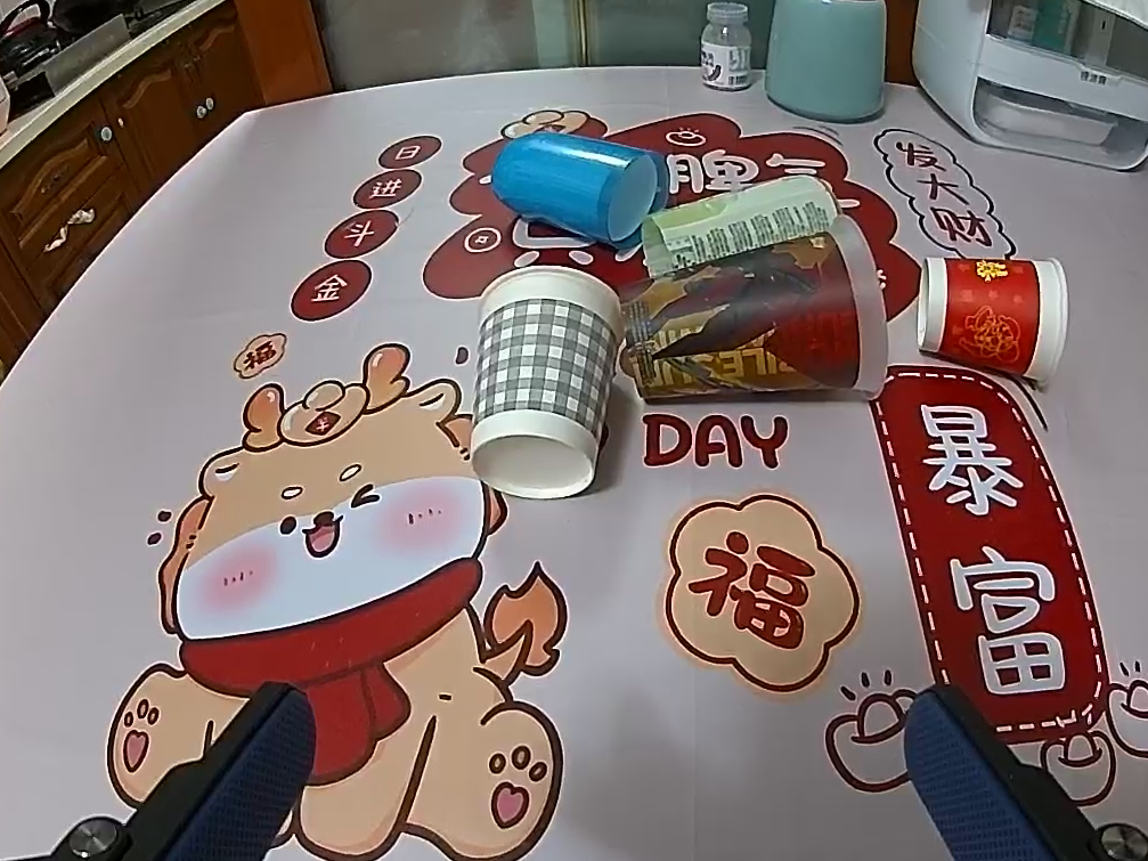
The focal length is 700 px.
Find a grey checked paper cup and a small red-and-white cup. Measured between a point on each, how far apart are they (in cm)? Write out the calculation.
Grey checked paper cup: at (552, 327), depth ≈ 29.3 cm
Small red-and-white cup: at (983, 313), depth ≈ 31.8 cm
Offset in the image plane ≈ 22.0 cm
Depth offset = 31.8 − 29.3 = 2.5 cm
Distance = √(offset in the image plane² + depth offset²) = √(22.0² + 2.5²) = 22.1 cm
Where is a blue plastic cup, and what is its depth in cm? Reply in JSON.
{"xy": [591, 189], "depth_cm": 39.1}
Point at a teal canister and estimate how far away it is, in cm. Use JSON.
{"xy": [824, 65], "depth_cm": 51.3}
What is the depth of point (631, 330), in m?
0.31
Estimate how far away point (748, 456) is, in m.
0.33
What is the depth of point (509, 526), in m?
0.31
